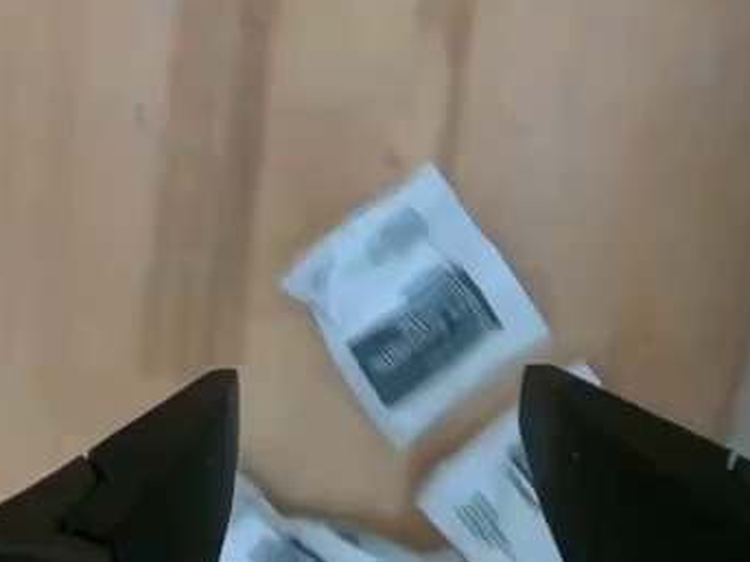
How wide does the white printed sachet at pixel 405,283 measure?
Around 4.8cm
